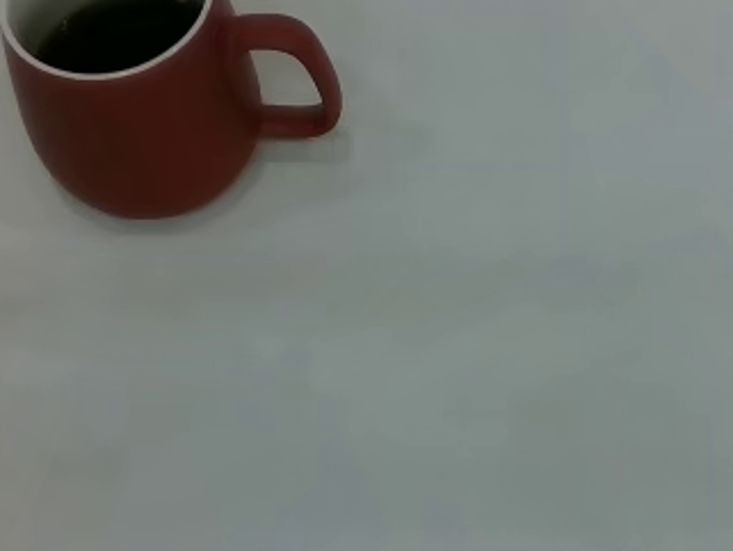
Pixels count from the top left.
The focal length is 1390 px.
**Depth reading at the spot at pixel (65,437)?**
53.9 cm

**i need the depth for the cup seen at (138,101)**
53.4 cm

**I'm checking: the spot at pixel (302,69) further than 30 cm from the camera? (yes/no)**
yes

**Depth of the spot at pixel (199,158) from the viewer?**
57.5 cm

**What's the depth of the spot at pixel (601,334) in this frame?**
55.8 cm

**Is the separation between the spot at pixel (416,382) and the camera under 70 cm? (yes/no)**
yes

